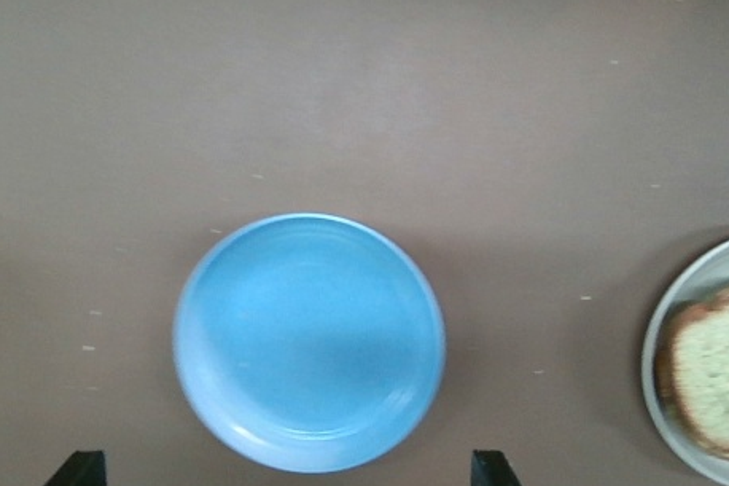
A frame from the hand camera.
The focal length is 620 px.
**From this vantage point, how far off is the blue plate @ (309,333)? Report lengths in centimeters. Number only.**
47

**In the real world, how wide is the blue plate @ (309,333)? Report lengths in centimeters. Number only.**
20

